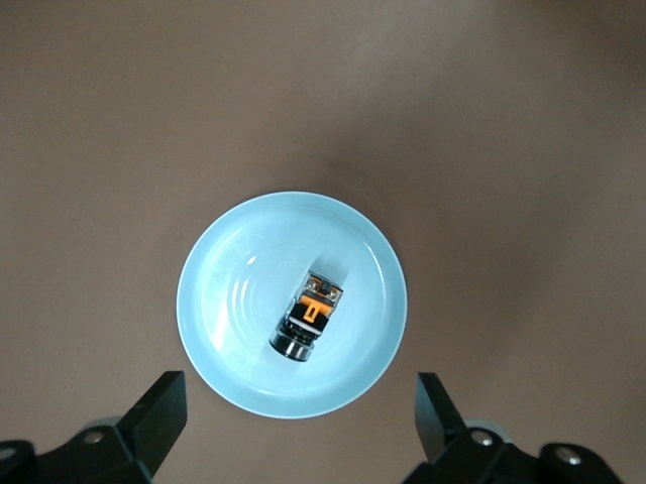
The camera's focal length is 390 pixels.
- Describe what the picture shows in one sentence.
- A small clear, black and orange object lies on a round light blue dish on a plain brown surface, with two black gripper fingers at the bottom edge.
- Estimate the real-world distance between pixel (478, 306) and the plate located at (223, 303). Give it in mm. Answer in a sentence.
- A string stretched from pixel (478, 306) to the plate located at (223, 303) would measure 221 millimetres.
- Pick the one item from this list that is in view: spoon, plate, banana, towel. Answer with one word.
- Plate
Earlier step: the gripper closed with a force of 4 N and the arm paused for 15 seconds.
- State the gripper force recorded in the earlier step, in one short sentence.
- The gripper force was 4 N.
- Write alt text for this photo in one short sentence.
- Two black gripper fingers near a light blue dish holding a small black and orange item.
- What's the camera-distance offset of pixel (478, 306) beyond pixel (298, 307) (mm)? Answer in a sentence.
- Subtracting the depth of pixel (298, 307) from that of pixel (478, 306) gives 50 millimetres.
